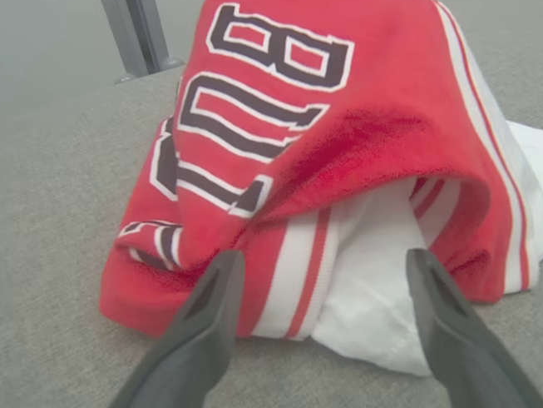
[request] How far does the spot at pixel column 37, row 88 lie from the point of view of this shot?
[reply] 0.587 m
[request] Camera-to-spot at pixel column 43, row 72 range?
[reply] 0.582 m
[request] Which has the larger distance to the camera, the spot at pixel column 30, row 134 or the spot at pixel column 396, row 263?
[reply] the spot at pixel column 30, row 134
